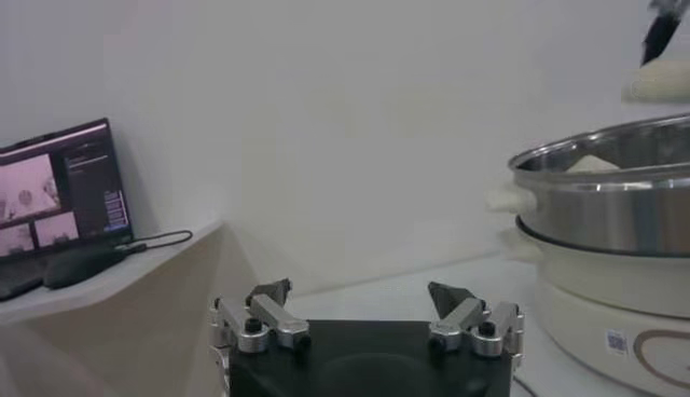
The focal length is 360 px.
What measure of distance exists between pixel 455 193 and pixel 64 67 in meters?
0.836

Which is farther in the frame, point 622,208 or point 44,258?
point 44,258

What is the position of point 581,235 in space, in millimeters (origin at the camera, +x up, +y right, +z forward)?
(-34, 222, 333)

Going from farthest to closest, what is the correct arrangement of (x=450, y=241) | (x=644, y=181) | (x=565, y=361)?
(x=450, y=241) → (x=565, y=361) → (x=644, y=181)

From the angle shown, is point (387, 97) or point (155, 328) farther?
point (155, 328)

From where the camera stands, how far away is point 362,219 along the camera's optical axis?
714mm

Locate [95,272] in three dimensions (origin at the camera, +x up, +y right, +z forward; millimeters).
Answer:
(-106, -367, 513)

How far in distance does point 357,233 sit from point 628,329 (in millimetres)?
465

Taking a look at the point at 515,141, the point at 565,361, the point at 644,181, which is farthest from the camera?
the point at 515,141

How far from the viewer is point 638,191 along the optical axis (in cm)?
28.7

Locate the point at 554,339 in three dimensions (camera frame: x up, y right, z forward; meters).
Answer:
(-0.166, 0.249, 0.421)

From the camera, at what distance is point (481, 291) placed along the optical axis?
22.95 inches

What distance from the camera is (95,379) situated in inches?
33.72

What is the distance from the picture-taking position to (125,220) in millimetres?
729

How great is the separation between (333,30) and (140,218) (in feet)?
1.838

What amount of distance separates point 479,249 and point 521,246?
30.2 cm

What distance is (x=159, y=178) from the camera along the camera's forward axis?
742 millimetres

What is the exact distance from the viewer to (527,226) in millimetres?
409

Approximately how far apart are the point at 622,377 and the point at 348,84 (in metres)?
0.574

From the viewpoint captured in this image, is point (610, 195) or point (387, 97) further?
point (387, 97)

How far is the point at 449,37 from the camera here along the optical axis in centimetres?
63.6

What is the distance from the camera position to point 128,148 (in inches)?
29.06

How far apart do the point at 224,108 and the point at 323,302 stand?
0.429 m
